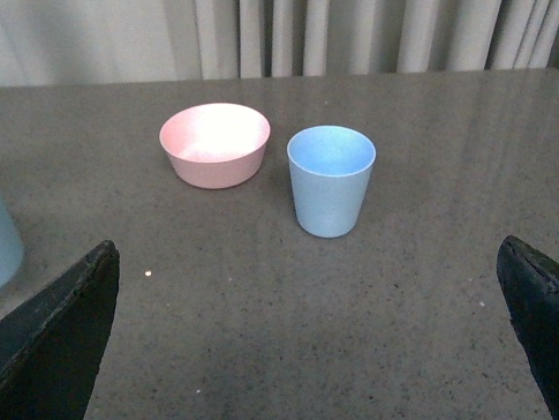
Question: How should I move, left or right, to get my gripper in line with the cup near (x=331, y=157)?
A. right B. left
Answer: A.

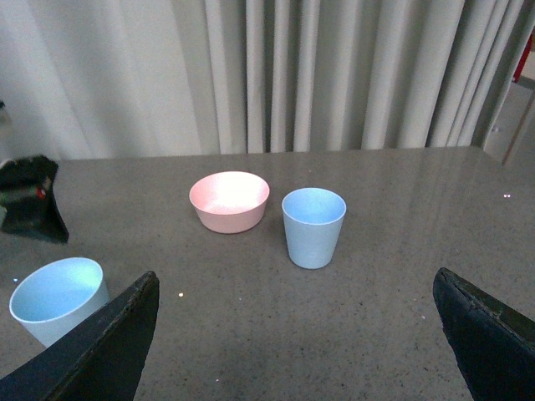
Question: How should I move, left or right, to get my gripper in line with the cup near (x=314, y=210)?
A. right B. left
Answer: A.

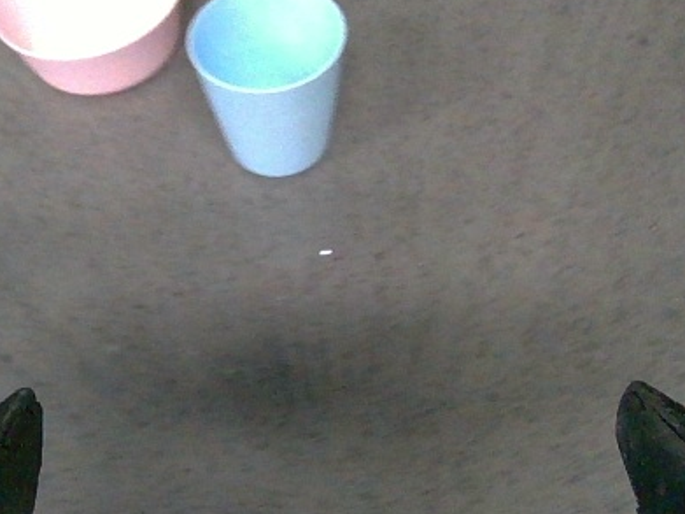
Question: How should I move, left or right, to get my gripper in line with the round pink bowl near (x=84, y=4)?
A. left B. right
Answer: A.

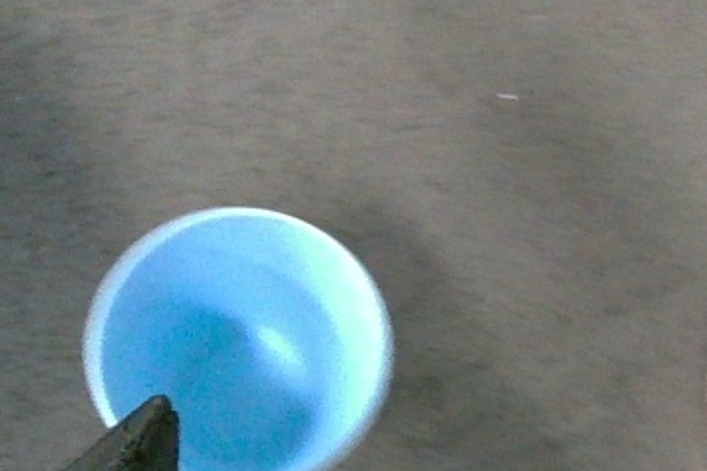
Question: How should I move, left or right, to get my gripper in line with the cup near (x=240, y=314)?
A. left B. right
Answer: A.

